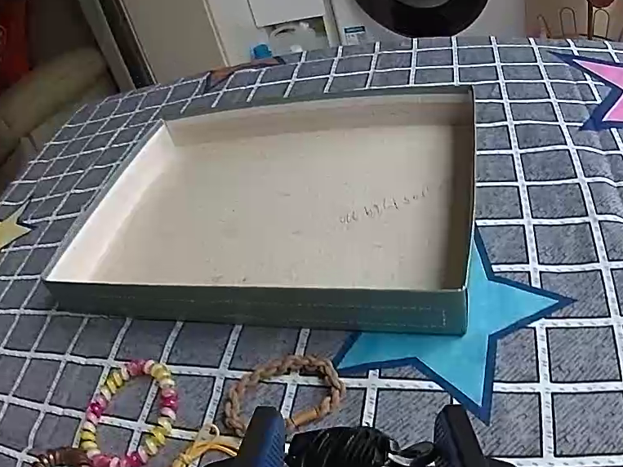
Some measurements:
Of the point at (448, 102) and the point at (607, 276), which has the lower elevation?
point at (607, 276)
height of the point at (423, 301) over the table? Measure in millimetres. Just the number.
29
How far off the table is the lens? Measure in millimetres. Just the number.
222
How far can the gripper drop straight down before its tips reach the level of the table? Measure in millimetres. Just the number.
102
